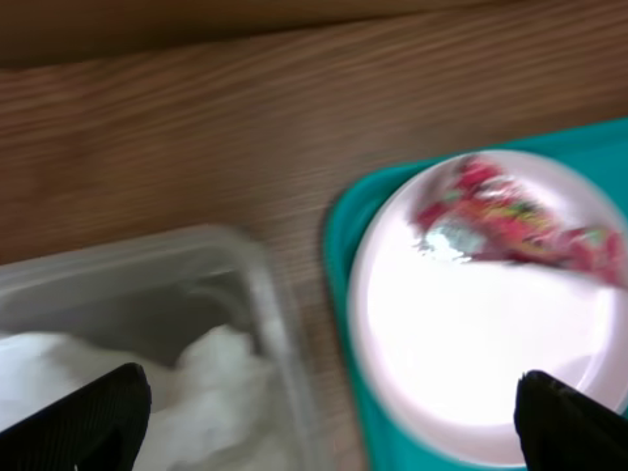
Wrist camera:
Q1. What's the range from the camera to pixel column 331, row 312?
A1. About 10.4in from the camera.

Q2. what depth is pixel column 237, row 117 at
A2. Depth: 10.9in.

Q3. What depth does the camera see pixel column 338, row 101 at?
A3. It's 11.1in away.

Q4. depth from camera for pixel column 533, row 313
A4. Close to 10.6in.

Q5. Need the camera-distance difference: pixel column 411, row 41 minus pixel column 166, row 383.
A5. Approximately 2.4in.

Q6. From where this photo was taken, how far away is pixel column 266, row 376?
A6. I'd estimate 9.7in.

